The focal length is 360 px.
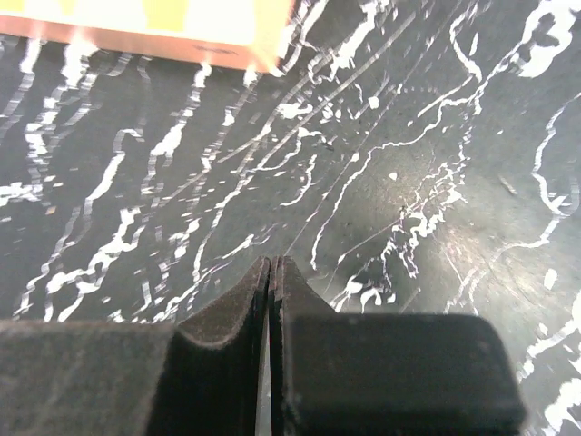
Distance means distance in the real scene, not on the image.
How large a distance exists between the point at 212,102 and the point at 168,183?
2.75 inches

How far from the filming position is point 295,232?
0.240 m

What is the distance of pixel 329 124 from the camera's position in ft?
0.771

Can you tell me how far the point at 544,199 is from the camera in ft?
0.642

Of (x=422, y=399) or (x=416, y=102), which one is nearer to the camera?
(x=422, y=399)

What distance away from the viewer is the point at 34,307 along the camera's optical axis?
0.316 meters

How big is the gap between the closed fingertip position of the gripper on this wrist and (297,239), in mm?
92

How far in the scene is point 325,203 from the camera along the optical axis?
23.4cm

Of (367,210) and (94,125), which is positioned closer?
(367,210)

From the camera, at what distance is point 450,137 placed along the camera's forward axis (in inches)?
8.33

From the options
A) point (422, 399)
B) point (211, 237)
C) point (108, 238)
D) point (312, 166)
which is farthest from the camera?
point (108, 238)

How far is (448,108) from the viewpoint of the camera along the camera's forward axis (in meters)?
0.212

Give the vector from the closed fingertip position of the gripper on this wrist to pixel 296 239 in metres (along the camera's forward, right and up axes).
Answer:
(0.091, 0.012, 0.005)

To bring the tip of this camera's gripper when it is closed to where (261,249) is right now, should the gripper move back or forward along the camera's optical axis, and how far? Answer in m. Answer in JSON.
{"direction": "forward", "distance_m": 0.098}

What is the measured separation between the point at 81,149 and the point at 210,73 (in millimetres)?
134

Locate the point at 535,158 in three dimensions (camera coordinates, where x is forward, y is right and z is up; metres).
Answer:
(0.198, 0.136, 0.035)

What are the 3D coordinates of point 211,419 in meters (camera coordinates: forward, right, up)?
(0.055, -0.012, -0.031)

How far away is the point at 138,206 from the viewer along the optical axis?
28.2 centimetres

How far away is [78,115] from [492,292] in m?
0.342

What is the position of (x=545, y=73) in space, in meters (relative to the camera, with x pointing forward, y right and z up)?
(0.197, 0.142, 0.083)

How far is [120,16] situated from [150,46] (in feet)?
0.100

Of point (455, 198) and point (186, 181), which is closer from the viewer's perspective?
point (455, 198)

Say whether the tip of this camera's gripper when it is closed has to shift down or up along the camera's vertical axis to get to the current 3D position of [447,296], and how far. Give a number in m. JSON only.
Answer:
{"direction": "down", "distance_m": 0.028}

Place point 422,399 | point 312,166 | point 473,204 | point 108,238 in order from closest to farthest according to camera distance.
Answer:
point 422,399
point 473,204
point 312,166
point 108,238

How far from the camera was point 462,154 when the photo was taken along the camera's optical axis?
0.209 meters

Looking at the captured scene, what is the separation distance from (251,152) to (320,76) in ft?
0.227

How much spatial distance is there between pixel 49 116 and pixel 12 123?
4.8cm
